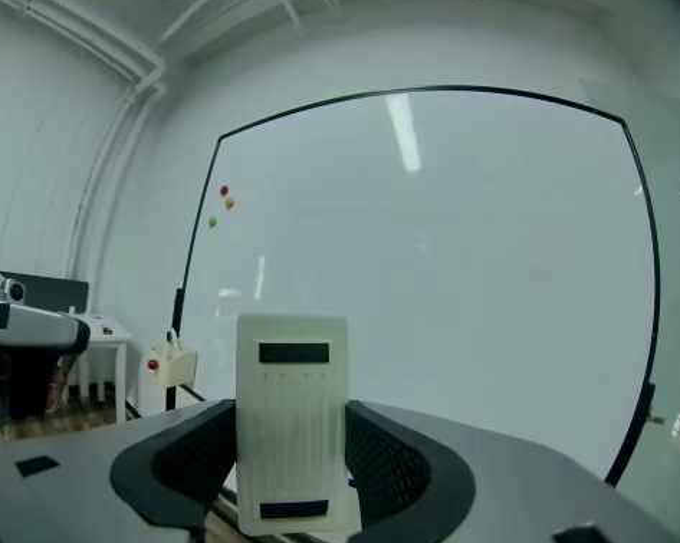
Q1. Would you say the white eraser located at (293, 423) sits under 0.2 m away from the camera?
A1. yes

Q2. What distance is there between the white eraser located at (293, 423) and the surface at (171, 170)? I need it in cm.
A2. 175 cm

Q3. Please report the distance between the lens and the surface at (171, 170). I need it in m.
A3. 1.16 m

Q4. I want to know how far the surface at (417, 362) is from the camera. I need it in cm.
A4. 35 cm

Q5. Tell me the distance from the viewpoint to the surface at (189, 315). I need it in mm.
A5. 552 mm

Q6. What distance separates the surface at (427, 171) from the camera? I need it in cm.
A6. 40 cm

